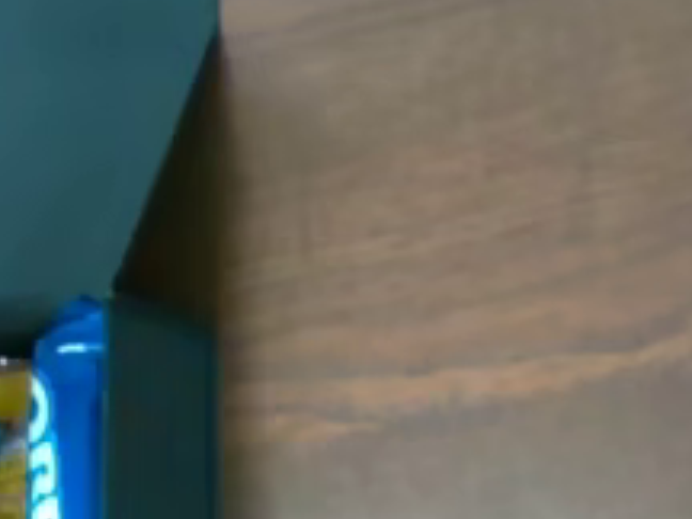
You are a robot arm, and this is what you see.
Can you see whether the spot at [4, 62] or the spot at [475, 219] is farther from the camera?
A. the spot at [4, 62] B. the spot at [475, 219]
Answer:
A. the spot at [4, 62]
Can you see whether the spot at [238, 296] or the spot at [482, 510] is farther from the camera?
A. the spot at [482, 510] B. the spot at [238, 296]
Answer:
B. the spot at [238, 296]
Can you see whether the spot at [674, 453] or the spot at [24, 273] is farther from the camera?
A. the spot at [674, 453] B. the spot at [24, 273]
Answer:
B. the spot at [24, 273]
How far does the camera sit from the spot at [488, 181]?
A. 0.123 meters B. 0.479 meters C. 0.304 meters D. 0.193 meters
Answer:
B. 0.479 meters
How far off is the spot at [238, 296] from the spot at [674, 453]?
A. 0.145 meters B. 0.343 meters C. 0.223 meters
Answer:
C. 0.223 meters
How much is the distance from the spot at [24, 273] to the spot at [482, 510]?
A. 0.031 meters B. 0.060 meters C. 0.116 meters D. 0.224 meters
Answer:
D. 0.224 meters
